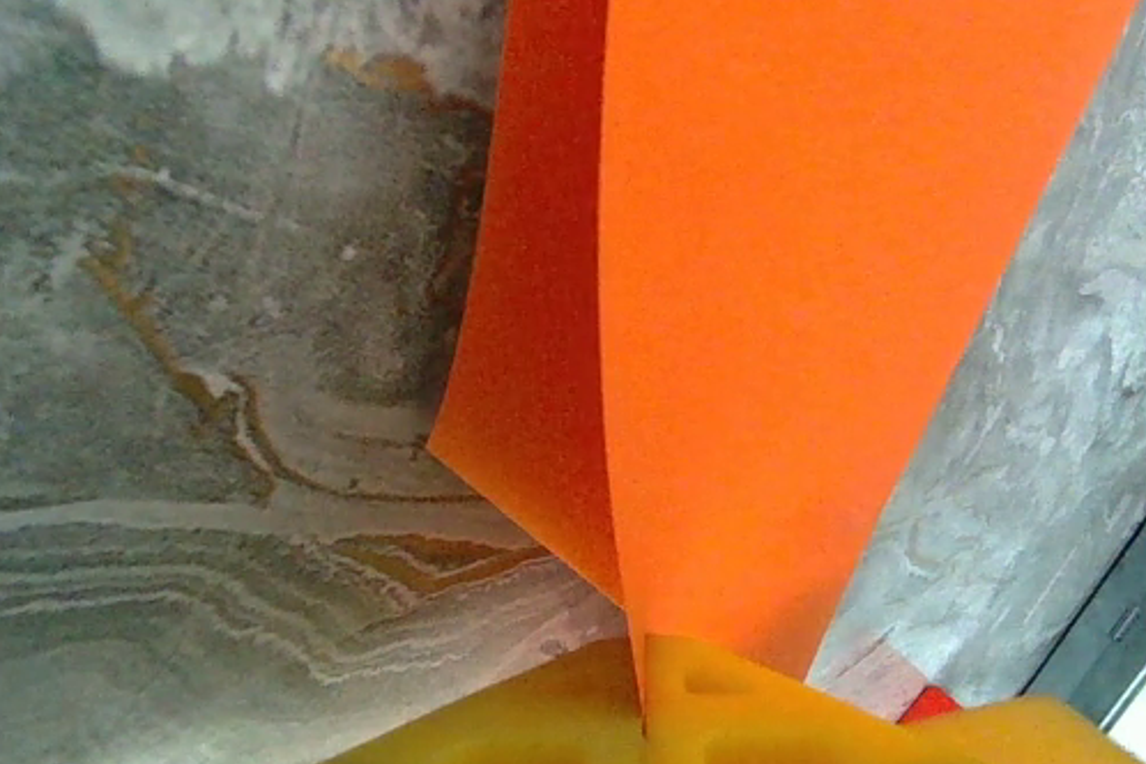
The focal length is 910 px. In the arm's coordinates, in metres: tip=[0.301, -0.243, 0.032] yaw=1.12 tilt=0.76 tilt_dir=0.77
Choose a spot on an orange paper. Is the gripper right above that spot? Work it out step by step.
Orange paper: pixel (806, 58)
Going straight down, the gripper lands at: (527, 575)
Error right in the picture ≈ 0.034 m
Error up in the picture ≈ 0.053 m
Picture right, in the arm's axes = (cos(yaw), sin(yaw)) = (cos(1.12), sin(1.12)) = (0.436, 0.900)
Picture up, in the arm's axes = (-sin(yaw), cos(yaw)) = (-0.900, 0.436)
Move = error right × picture right + error up × picture up = 0.034 × (0.436, 0.900) + 0.053 × (-0.900, 0.436) = (-0.033, 0.054) m
New position = tip + move = (0.301, -0.243) + (-0.033, 0.054) = (0.268, -0.189) m
Distance to move = √((-0.033)² + 0.054²) = 0.063 m
Lined up (within 0.02 m)? 0.063 ≥ 0.02, so no
